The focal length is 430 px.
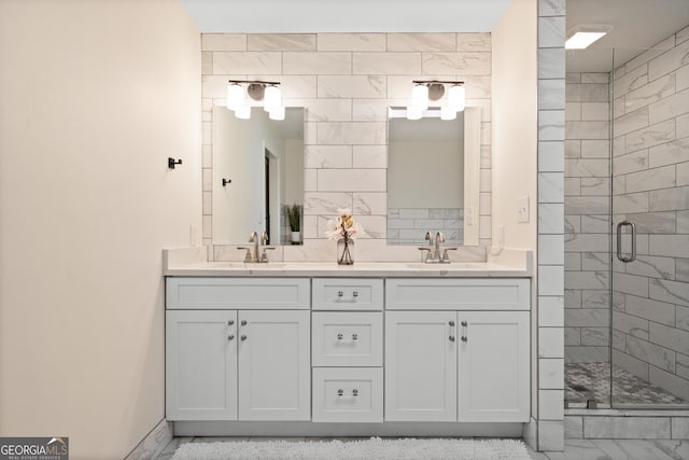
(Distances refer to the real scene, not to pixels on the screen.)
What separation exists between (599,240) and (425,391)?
135cm

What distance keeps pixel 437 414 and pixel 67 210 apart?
187 cm

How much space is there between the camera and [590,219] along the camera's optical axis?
2.46 metres

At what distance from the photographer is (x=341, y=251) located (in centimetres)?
264

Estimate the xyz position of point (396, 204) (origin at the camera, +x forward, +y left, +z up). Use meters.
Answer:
(2.84, -0.34, 0.17)

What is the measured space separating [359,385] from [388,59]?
79.0 inches

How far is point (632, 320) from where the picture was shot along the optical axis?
2521 millimetres

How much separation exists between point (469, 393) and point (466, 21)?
217 centimetres

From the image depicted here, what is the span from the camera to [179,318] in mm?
2197

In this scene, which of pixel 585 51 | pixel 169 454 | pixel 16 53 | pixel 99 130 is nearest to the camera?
pixel 16 53

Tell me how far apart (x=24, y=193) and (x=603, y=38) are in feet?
10.4

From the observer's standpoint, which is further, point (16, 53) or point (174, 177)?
point (174, 177)

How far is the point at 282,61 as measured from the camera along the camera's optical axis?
9.26ft

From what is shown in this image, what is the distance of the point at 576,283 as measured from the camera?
8.23ft

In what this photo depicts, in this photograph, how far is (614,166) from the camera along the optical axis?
2.44 meters

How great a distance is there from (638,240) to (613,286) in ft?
0.98

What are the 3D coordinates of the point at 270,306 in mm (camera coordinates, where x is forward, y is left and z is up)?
(2203, 377, -391)

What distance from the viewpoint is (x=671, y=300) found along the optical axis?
2467 millimetres

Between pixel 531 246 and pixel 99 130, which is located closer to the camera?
pixel 99 130

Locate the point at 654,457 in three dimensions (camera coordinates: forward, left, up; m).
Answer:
(2.04, -1.46, -1.08)

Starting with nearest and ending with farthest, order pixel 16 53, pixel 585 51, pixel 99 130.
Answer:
pixel 16 53
pixel 99 130
pixel 585 51

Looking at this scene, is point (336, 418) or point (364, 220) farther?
point (364, 220)

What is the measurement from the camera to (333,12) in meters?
2.56
